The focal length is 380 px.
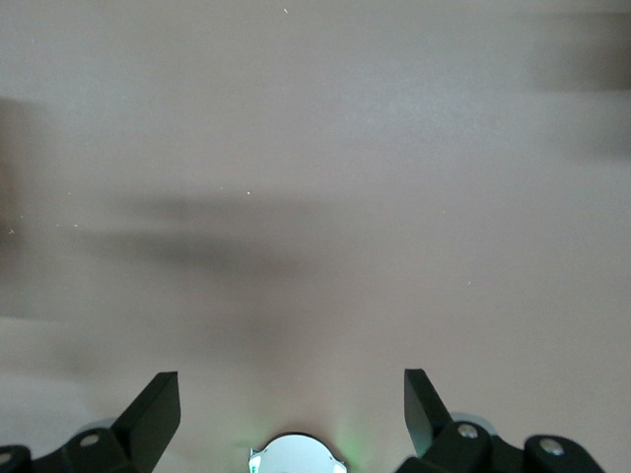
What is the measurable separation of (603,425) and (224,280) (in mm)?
719

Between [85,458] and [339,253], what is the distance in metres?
0.548

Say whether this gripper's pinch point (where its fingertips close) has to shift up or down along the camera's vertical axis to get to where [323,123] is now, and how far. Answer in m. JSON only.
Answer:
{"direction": "up", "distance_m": 0.236}

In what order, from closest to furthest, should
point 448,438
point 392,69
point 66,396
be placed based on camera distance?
point 448,438 < point 392,69 < point 66,396

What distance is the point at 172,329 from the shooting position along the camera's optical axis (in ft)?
2.274

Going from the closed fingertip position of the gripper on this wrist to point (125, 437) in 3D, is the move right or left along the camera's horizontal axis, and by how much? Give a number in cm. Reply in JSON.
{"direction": "left", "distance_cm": 4.6}

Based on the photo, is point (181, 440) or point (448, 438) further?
point (181, 440)

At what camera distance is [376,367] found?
2.230 ft

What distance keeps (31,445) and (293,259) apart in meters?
0.695

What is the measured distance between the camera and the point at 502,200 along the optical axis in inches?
23.35

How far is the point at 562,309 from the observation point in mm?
628

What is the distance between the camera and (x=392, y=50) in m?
0.553

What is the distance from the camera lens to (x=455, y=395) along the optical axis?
2.236ft

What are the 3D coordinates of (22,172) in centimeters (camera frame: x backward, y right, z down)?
(-64.2, -50.2, -11.1)

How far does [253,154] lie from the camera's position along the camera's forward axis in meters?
0.605

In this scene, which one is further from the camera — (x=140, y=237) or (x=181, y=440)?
(x=181, y=440)

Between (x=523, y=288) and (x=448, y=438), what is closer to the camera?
(x=448, y=438)

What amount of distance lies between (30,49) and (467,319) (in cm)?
82.8

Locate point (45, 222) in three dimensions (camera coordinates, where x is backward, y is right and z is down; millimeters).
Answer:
(-661, -476, -28)

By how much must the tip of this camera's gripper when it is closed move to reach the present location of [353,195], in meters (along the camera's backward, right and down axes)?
(-0.445, 0.067, -0.127)

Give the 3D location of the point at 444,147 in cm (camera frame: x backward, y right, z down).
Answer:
(-58.1, 19.2, -13.9)

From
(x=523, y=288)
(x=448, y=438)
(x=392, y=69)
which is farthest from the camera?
(x=523, y=288)

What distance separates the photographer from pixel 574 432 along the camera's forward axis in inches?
26.80

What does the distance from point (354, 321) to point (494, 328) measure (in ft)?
0.779

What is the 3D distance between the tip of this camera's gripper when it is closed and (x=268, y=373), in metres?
0.575

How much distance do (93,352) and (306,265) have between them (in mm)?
448

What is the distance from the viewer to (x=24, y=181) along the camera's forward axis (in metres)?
0.645
